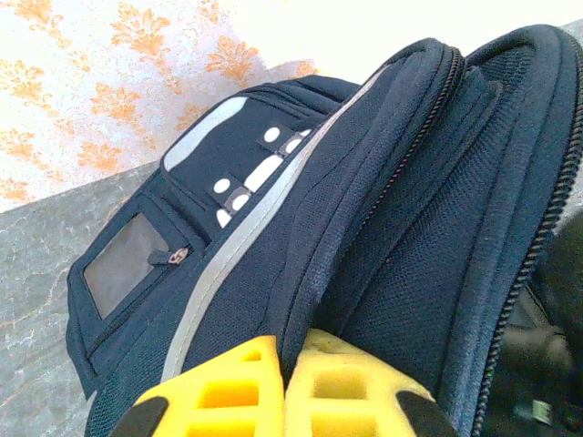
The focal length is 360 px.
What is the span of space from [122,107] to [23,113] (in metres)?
0.106

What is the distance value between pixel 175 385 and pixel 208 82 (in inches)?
15.55

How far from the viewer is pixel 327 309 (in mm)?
90

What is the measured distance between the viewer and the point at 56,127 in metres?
0.420

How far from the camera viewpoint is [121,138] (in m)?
0.450

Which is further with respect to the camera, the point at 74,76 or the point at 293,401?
the point at 74,76

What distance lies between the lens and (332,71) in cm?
42.4

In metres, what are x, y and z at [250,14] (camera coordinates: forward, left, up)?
(0.352, 0.037, 0.204)

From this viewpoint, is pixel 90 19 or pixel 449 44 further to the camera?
pixel 449 44

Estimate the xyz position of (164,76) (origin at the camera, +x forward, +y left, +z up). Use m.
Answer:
(0.391, 0.135, 0.158)

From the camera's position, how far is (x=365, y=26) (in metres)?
0.383

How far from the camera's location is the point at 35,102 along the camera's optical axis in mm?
390

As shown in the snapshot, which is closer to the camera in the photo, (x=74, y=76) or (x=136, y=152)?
(x=74, y=76)

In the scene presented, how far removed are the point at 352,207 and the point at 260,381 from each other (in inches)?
1.64

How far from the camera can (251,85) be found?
42.0cm

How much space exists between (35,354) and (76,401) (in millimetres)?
83

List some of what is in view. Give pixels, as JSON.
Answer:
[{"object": "small window pocket", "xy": [127, 266]}]

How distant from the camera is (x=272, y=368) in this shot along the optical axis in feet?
0.234
